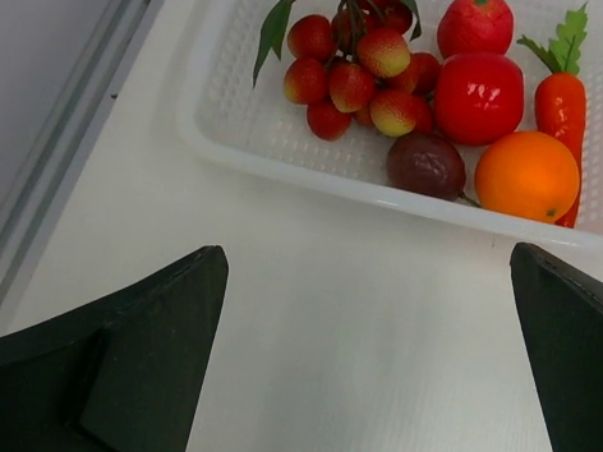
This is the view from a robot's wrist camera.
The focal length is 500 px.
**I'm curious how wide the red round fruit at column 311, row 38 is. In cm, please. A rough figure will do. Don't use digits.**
four centimetres

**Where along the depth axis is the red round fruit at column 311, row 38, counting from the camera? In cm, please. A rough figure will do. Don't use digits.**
thirty-nine centimetres

